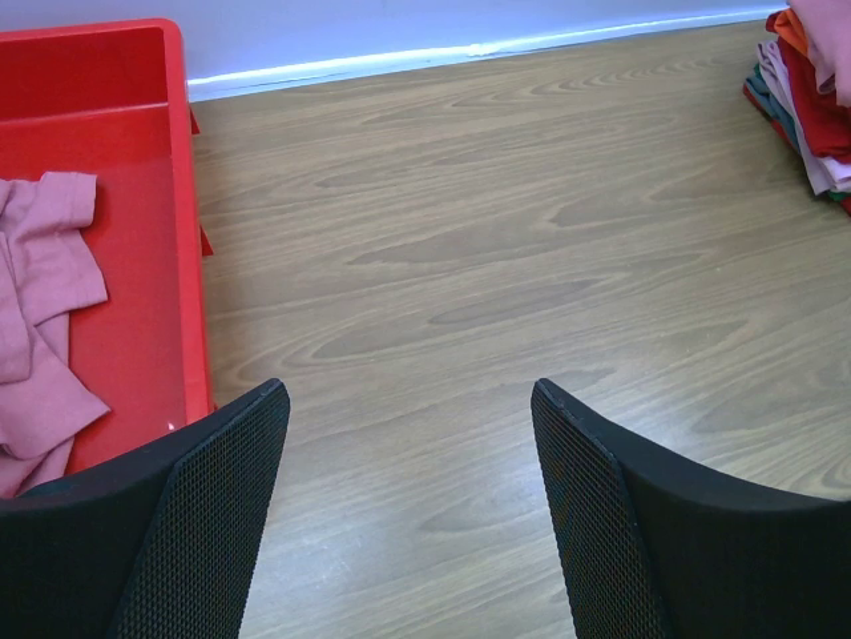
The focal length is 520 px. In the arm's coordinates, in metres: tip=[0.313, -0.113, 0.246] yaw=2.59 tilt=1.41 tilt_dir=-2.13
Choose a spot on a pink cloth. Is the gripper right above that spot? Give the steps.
Pink cloth: pixel (45, 406)
Spot straight below the gripper: (397, 528)
Gap right in the picture ≈ -0.241 m
Gap up in the picture ≈ 0.070 m
Picture right, in the arm's axes = (cos(yaw), sin(yaw)) = (cos(2.59), sin(2.59)) = (-0.852, 0.524)
Picture up, in the arm's axes = (-sin(yaw), cos(yaw)) = (-0.524, -0.852)
Move = gap right * picture right + gap up * picture up = -0.241 * (-0.852, 0.524) + 0.070 * (-0.524, -0.852) = (0.169, -0.186) m
Target = tip + move = (0.313, -0.113) + (0.169, -0.186) = (0.482, -0.299) m
Distance to move = sqrt(0.169^2 + (-0.186)^2) = 0.251 m
Lined up (within 0.02 m)? 0.251 >= 0.02, so no
